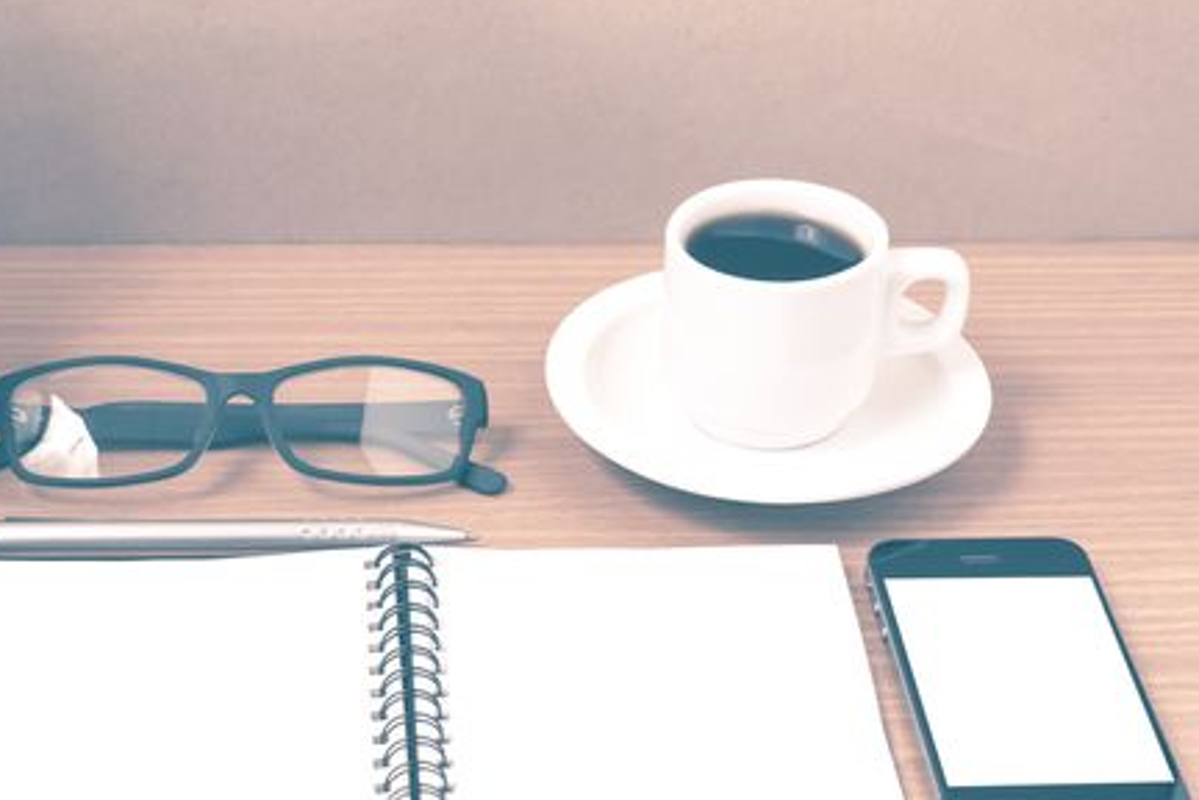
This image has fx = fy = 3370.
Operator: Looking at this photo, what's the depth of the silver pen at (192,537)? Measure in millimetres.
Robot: 942 mm
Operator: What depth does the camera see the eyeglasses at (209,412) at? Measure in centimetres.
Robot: 99.7 cm
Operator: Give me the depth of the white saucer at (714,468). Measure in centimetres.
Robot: 95.9 cm
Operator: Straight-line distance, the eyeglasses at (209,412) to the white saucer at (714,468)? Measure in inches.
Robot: 5.9 in
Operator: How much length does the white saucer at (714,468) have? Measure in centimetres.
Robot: 12.4 cm
